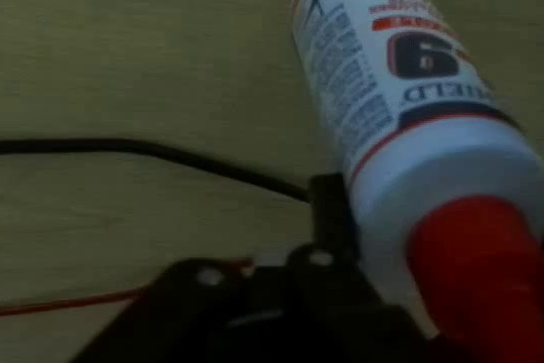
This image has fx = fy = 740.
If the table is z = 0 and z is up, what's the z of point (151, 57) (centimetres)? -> 0.0 centimetres
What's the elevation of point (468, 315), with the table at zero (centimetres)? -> 13.5 centimetres
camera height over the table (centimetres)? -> 22.6 centimetres
